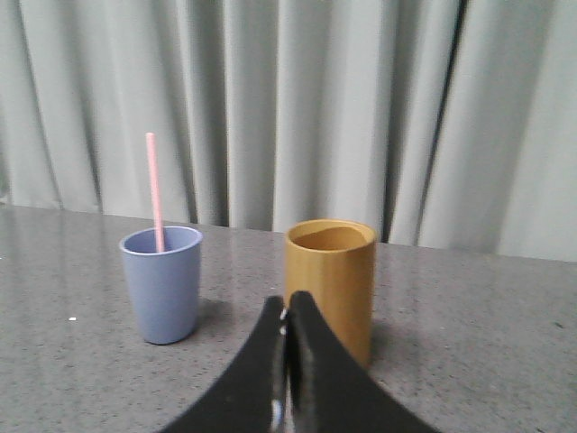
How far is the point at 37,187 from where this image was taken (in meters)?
0.91

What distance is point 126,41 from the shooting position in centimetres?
74.5

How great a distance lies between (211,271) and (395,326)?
265 millimetres

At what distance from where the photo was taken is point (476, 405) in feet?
1.20

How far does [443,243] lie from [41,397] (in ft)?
1.80

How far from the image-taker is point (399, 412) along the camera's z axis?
0.06m

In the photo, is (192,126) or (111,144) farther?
(111,144)

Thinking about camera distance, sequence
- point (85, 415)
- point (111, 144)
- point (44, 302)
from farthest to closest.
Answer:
point (111, 144) → point (44, 302) → point (85, 415)

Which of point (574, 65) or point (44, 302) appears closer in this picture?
point (44, 302)

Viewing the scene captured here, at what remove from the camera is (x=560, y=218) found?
63.5cm

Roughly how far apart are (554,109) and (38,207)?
945 mm

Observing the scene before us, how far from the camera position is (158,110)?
77.3 cm

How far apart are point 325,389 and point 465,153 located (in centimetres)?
62.6

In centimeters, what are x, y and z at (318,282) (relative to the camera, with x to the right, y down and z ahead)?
(2.6, 6.1, 35.3)

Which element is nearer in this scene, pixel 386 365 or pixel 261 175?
pixel 386 365

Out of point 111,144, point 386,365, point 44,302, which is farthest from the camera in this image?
point 111,144

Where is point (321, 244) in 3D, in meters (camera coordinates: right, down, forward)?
(0.034, 0.036, 0.423)

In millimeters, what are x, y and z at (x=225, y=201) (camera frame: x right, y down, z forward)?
(-113, -8, 834)

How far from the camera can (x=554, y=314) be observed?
49.5 cm

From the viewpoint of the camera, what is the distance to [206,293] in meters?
0.56

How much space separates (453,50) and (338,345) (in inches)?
24.86

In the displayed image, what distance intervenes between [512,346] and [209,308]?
1.059 feet

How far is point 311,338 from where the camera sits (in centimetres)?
8.8
